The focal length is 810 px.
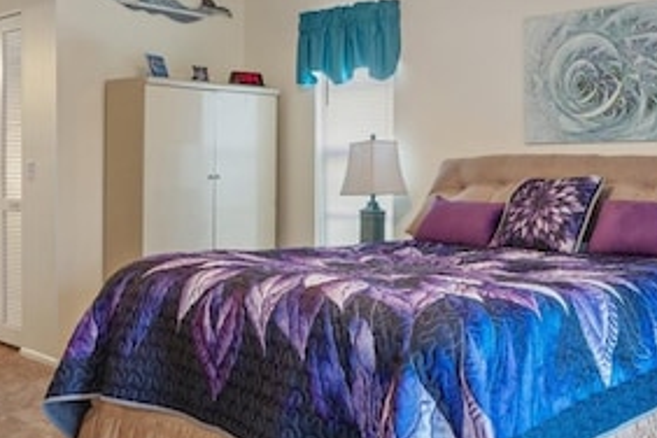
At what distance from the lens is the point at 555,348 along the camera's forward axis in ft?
6.68

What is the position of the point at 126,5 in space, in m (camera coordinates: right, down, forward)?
(-1.24, -1.35, 5.24)

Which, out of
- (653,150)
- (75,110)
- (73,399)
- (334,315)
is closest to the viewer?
(334,315)

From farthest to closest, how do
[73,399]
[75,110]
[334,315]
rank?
1. [75,110]
2. [73,399]
3. [334,315]

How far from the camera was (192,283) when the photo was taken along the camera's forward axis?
2.53 m

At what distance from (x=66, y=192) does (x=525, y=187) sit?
2837 mm

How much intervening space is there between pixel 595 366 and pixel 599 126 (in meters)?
1.95

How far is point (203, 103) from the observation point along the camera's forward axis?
5120mm

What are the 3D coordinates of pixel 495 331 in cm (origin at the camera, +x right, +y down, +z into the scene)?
(40, 27, 189)

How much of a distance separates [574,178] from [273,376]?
1.99m

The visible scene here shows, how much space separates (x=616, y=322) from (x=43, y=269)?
3.91 meters

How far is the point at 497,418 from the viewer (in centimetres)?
183

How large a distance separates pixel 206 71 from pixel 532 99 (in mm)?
2376

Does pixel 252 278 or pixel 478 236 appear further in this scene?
pixel 478 236

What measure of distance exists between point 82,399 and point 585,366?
1.64 meters

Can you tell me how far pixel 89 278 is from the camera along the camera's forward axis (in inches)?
205

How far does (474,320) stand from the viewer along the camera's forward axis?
1.88 m

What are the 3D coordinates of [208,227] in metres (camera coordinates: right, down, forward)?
(-0.72, 0.05, 5.14)

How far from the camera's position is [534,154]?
399 cm

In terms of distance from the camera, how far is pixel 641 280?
8.25 ft

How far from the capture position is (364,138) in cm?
507

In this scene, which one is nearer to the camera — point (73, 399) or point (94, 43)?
point (73, 399)
